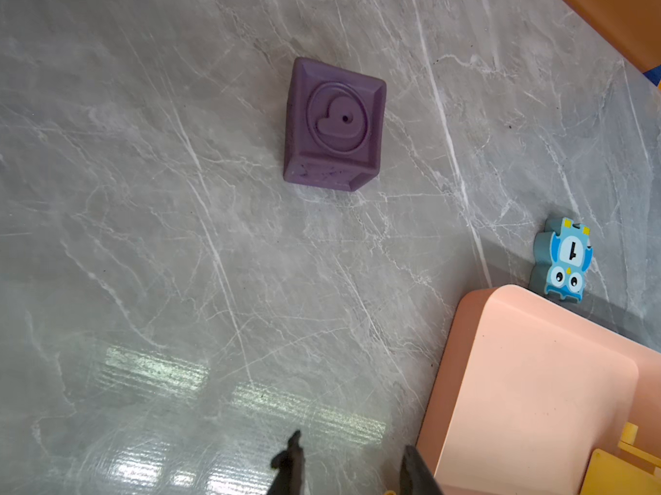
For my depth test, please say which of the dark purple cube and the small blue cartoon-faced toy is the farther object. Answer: the small blue cartoon-faced toy
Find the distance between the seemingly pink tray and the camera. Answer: 0.320m
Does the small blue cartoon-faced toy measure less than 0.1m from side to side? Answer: yes
